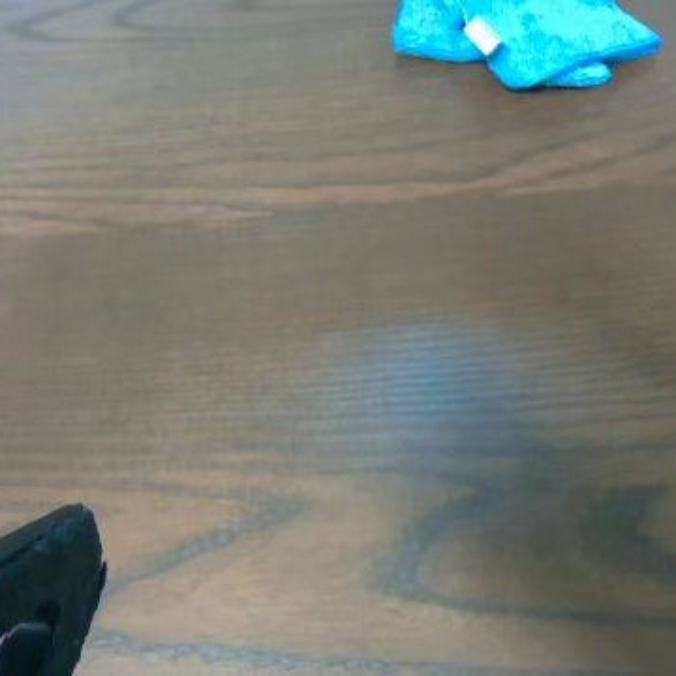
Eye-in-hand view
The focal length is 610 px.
Distance the end effector must still advance to draw level with the blue cloth located at (564,36) (centimeters)? Just the number.
36.1
Work out how much the end effector should move sideways and vertically to point at the blue cloth located at (564,36). (Unit: centimeters) Just the number. Positive means right and up.
[11.0, 8.4]
